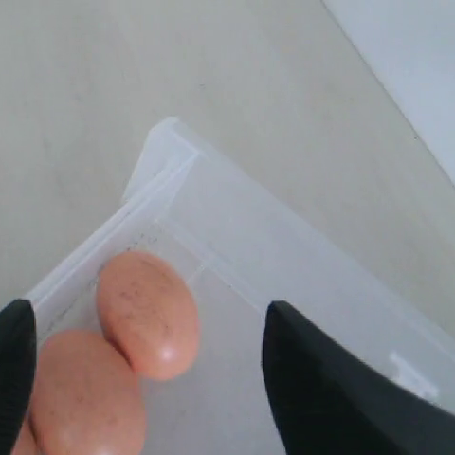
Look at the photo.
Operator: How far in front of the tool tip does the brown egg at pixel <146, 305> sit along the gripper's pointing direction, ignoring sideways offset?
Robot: About 66 mm.
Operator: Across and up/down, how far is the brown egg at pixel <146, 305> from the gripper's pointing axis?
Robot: It's 4 mm left and 34 mm down.
